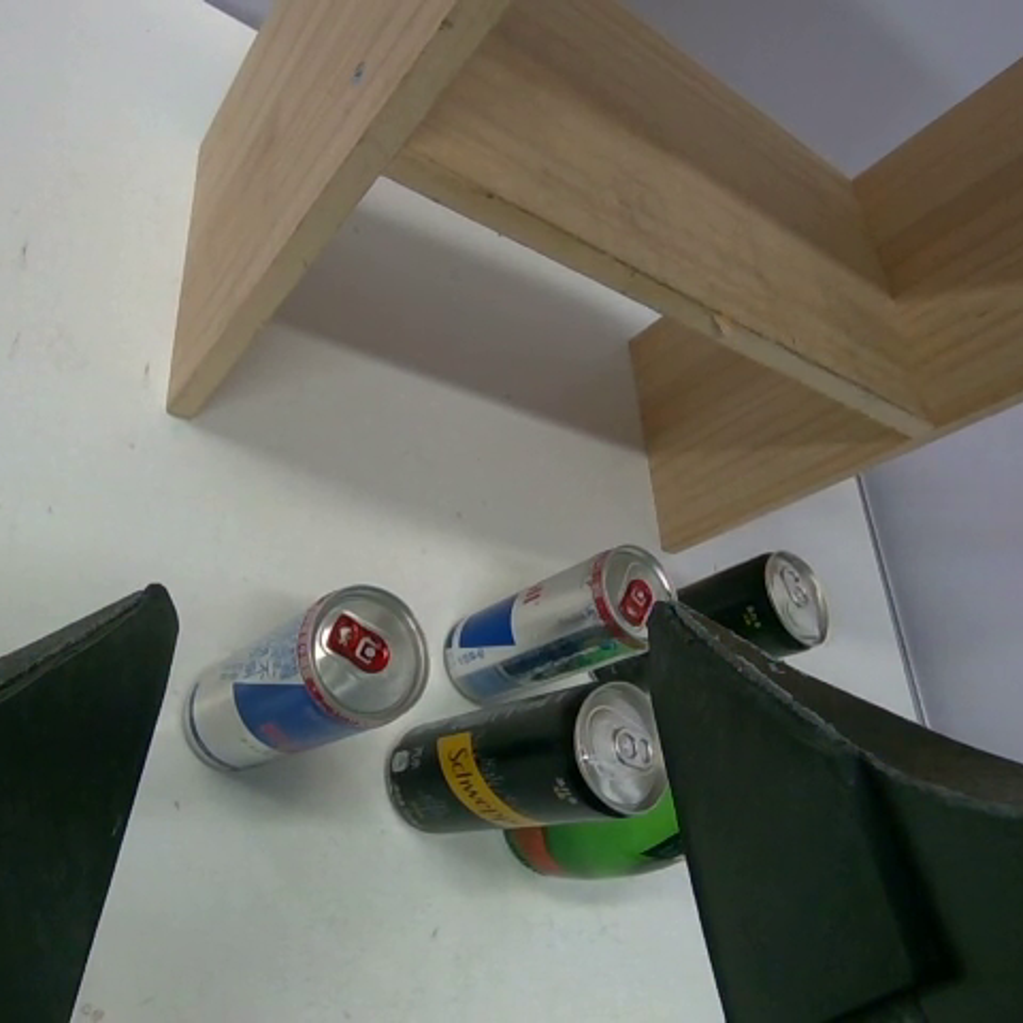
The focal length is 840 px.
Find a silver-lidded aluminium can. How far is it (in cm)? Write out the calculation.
Position in the image: (342, 670)
Edges: (277, 630), (332, 740)
Size in pixels = √((332 - 277)² + (740 - 630)²) = 123 px
Real size ≈ 4.7 cm
Distance from the camera = focal length · real size / size in pixels = 840 · 4.7 / 123 = 32.1 cm
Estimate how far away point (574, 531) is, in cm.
59.6
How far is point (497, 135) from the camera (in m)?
0.338
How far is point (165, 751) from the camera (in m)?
0.381
